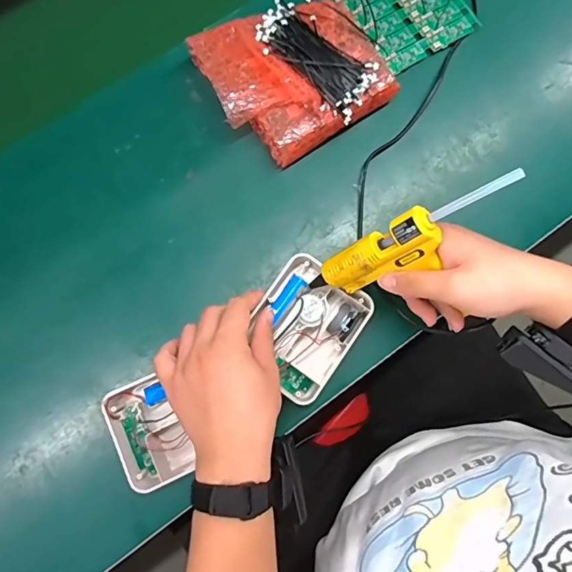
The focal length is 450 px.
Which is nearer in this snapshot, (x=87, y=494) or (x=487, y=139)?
(x=87, y=494)

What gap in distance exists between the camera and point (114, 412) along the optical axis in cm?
44.3

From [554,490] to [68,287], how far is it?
0.482m

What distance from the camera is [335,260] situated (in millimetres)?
428

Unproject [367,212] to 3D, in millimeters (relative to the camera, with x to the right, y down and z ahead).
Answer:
(94, -85, 512)

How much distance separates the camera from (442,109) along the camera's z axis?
53.1 centimetres

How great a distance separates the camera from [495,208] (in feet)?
1.758

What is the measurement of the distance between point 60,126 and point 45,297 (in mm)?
210

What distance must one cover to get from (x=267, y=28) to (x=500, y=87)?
289mm

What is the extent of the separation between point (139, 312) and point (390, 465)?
0.331m

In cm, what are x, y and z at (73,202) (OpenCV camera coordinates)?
(-24.0, -9.5, 50.1)

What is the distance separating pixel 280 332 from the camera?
1.523ft

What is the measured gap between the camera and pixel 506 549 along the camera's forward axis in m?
0.327

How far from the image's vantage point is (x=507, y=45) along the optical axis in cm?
53.4

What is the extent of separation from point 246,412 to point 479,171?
0.382 meters

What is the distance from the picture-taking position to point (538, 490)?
35.6 cm

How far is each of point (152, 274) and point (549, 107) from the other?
514 millimetres

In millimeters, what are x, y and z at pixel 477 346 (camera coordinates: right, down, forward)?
(256, 79, 607)

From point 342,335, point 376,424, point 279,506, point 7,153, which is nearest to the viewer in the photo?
point 279,506

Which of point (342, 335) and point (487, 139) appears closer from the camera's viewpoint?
point (342, 335)

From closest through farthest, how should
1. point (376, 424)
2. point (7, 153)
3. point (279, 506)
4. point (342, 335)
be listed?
point (279, 506) → point (342, 335) → point (7, 153) → point (376, 424)

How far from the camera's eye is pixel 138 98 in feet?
1.748

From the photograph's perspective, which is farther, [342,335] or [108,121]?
[108,121]
